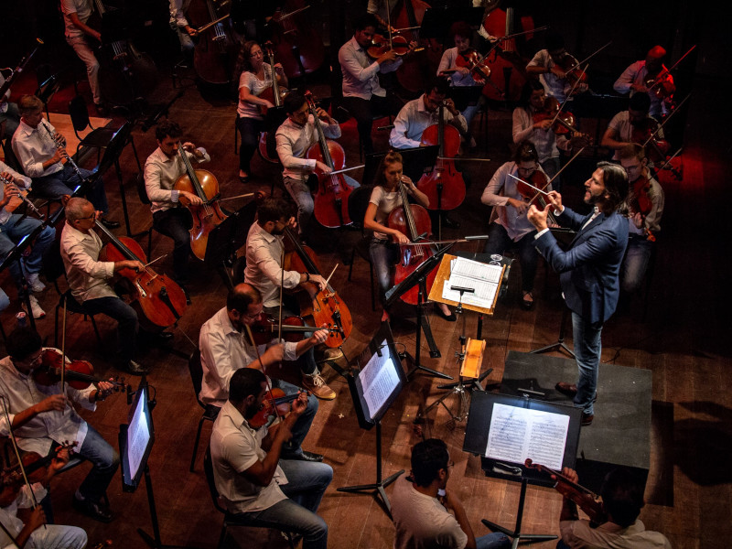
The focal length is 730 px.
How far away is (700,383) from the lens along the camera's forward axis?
5.49m

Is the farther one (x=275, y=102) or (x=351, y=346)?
(x=275, y=102)

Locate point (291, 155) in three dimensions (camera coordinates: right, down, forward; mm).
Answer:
(-659, -1055, 6439)

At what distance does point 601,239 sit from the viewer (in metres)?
4.29

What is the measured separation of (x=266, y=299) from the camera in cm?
538

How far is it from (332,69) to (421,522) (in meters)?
6.12

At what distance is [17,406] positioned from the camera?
423cm

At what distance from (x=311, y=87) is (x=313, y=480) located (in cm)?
620

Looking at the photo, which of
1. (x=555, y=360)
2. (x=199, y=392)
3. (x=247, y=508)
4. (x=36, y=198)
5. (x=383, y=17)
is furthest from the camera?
(x=383, y=17)

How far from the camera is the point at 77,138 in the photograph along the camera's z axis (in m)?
8.09

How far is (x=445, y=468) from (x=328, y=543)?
4.39ft

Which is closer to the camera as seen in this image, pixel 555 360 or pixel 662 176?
pixel 555 360

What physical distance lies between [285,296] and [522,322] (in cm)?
206

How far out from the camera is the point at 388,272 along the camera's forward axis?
5910 mm

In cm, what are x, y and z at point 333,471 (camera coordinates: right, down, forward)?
(-21, 130, 482)

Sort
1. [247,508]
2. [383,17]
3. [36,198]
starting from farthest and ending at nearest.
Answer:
[383,17] → [36,198] → [247,508]

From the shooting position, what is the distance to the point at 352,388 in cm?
410

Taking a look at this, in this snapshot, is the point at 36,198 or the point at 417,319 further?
the point at 36,198

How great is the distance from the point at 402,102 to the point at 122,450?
19.1 ft

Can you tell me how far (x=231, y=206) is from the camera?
24.0 feet

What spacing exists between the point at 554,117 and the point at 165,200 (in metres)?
3.50

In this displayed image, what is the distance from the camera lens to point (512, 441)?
4.02 metres

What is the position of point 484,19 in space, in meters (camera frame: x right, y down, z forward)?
(1.35, -2.90, 8.32)
